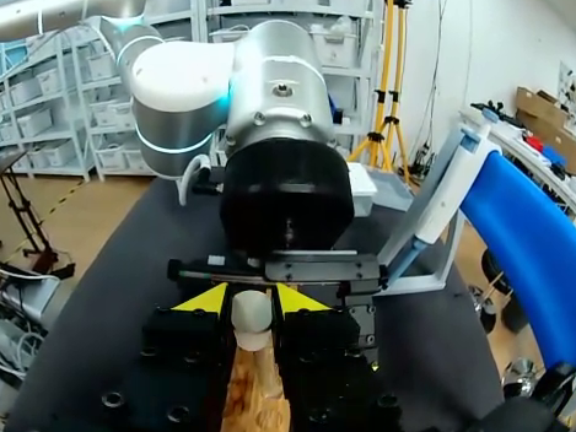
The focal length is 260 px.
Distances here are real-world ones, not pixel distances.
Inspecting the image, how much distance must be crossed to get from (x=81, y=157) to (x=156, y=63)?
2.52 meters

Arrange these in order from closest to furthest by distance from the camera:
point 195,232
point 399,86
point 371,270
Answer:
1. point 371,270
2. point 195,232
3. point 399,86

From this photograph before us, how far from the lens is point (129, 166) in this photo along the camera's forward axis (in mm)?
1911

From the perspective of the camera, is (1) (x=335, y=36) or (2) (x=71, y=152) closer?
(1) (x=335, y=36)

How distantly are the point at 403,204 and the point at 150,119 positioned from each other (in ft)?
1.69

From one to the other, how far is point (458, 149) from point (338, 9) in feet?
5.29

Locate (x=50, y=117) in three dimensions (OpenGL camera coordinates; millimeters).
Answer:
(-2783, 1124, -1931)

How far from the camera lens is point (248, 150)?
4.64 inches

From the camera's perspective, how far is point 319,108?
7.65 inches

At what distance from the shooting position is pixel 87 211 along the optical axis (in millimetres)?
1646

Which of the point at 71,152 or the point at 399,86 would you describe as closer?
the point at 399,86

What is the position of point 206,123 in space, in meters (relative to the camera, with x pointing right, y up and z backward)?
(-0.084, 0.097, -0.249)

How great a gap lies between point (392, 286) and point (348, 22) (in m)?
1.45

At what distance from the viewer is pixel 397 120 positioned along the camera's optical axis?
176.2cm

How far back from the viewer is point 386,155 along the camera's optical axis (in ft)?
5.59

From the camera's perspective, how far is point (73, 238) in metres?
1.39

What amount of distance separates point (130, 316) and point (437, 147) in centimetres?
285.6

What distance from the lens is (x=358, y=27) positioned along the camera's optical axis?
1.59m

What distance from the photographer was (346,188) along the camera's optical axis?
11.8 cm

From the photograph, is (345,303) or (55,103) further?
(55,103)

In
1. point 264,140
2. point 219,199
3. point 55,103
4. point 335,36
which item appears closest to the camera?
point 264,140

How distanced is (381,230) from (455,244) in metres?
0.20

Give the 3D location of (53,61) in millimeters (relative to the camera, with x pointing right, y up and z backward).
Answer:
(-2573, 1687, -1581)
